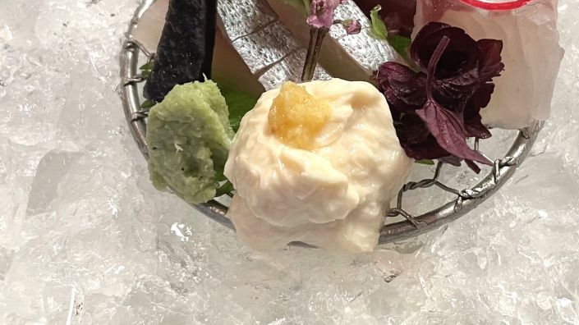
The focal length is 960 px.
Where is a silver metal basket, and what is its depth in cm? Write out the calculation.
Pixel: (392, 229)
Opposite edges: (122, 75), (480, 203)
Apparent size = √((480 − 122)² + (203 − 75)²) = 380 px
True size ≈ 9.5 cm
Depth = focal length × true size / apparent size = 960 × 9.5 / 380 = 24.0 cm
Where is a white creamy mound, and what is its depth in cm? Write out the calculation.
Pixel: (318, 174)
Opposite edges: (231, 220), (393, 133)
Apparent size = √((393 − 231)² + (220 − 133)²) = 184 px
True size ≈ 4.1 cm
Depth = focal length × true size / apparent size = 960 × 4.1 / 184 = 21.4 cm
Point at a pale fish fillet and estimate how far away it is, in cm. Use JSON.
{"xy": [337, 39], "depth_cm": 24.0}
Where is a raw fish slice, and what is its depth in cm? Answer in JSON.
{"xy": [517, 39], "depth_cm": 23.5}
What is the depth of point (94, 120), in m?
0.258
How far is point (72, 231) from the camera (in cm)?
23.9
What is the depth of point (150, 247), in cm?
23.8
